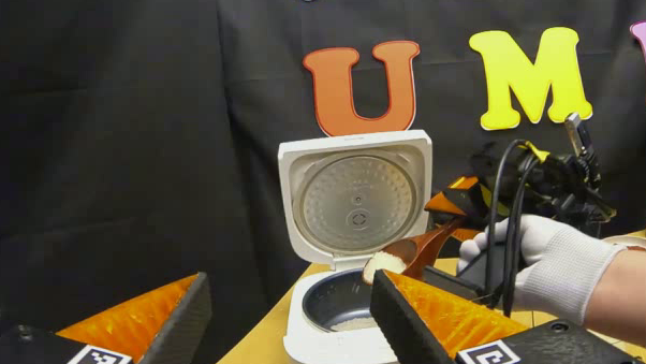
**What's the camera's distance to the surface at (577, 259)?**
About 17.6 cm from the camera.

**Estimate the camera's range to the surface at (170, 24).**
Depth: 71.3 cm.

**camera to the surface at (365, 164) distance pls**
It's 48.9 cm away.

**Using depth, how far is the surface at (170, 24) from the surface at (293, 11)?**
They're about 34.4 cm apart.

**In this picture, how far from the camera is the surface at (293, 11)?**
Somewhere near 83.3 cm.

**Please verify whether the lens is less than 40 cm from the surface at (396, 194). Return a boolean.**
false

